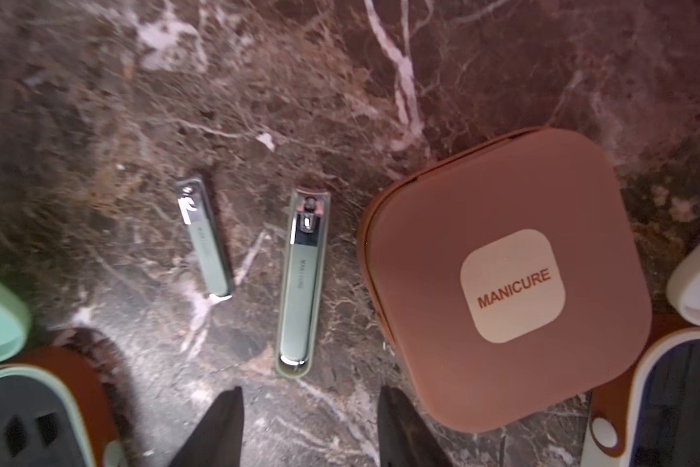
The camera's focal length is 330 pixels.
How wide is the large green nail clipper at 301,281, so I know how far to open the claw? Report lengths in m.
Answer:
0.018 m
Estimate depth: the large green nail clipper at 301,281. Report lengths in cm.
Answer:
15.2 cm
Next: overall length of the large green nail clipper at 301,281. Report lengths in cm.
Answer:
8.8 cm
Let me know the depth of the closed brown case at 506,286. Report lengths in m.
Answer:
0.137 m
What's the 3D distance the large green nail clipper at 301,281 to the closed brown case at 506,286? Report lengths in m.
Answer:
0.087 m
